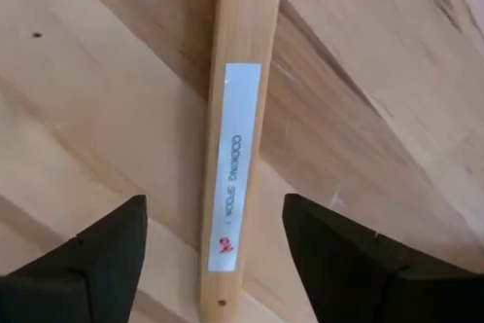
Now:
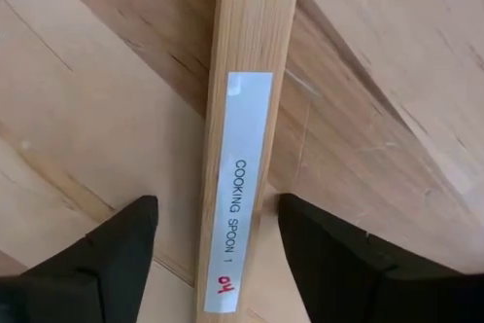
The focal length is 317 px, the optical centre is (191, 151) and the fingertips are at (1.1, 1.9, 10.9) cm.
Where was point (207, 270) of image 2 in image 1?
[210, 234]
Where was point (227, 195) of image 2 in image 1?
[226, 165]
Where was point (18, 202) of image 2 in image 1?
[53, 177]
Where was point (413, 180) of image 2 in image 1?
[382, 155]
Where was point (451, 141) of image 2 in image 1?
[412, 122]
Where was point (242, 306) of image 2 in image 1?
[240, 264]
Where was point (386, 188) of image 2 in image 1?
[360, 162]
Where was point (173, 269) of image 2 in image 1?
[181, 235]
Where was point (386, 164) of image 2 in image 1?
[359, 142]
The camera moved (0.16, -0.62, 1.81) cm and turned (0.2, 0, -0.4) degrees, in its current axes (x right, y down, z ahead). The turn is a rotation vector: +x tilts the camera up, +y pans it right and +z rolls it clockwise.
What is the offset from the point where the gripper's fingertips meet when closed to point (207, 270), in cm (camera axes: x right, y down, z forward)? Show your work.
Match in image 1: (210, 234)
Lens distortion: small
With the camera's turn undone = (210, 234) rotated by (-0.2, 0, 0.4) degrees = (209, 235)
Parallax in y = 235 - 270 = -35 px
Pixels from centre = 235 - 151 = 84 px
Depth = (focal length * move down - pixels from centre * move ahead) / parallax = (317 * (-0.62) - 84 * 1.81) / (-35) = (-196.54 - 152.04) / (-35) = -348.58 / (-35) = 10.0 cm
Right of the camera = (x - centre x) * depth / focal length = (207 - 191) * 10.0 / 317 = 0.5 cm
Down from the camera = (y - centre y) * depth / focal length = (270 - 151) * 10.0 / 317 = 3.8 cm
Offset = (right, down, depth) - fingertips = (0.5, 3.8, 10.0) - (1.1, 1.9, 10.9) = (-0.6, 1.9, -0.9) cm
Between the fingers? maybe
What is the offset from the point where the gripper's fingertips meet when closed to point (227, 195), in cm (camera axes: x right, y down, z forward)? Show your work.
Match in image 1: (226, 165)
Lens distortion: small
With the camera's turn undone = (226, 165) rotated by (-0.2, 0, 0.4) degrees = (226, 166)
Parallax in y = 166 - 195 = -29 px
Pixels from centre = 166 - 151 = 15 px
Depth = (focal length * move down - pixels from centre * move ahead) / parallax = (317 * (-0.62) - 15 * 1.81) / (-29) = (-196.54 - 27.15) / (-29) = -223.69 / (-29) = 7.7 cm
Right of the camera = (x - centre x) * depth / focal length = (227 - 191) * 7.7 / 317 = 0.9 cm
Down from the camera = (y - centre y) * depth / focal length = (195 - 151) * 7.7 / 317 = 1.1 cm
Offset = (right, down, depth) - fingertips = (0.9, 1.1, 7.7) - (1.1, 1.9, 10.9) = (-0.2, -0.8, -3.2) cm
Between the fingers? no
